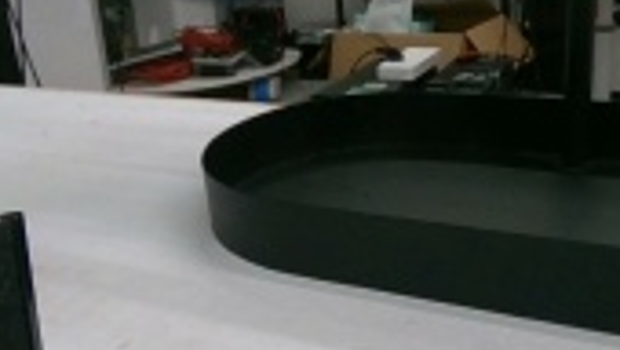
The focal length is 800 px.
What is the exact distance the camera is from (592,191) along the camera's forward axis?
0.349m

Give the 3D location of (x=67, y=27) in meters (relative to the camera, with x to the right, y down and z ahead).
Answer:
(-0.674, -0.409, 2.237)

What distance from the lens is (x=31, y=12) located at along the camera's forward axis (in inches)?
86.86

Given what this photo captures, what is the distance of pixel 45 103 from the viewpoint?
0.604 metres

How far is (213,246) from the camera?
330 mm

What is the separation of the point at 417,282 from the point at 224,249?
0.297ft

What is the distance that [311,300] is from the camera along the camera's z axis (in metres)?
0.278

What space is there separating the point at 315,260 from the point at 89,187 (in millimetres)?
174

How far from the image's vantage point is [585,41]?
0.351m

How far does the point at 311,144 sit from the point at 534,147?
0.370 feet

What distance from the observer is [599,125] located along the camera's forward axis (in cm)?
37.3

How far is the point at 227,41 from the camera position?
8.559 feet

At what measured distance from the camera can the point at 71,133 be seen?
0.515 m

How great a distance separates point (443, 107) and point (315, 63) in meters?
2.373

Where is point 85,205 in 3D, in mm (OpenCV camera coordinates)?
(-109, 15, 387)

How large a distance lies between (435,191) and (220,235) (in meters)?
0.105

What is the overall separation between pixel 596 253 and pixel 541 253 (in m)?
0.016

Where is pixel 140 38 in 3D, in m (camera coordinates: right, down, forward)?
(-0.601, -0.484, 2.854)
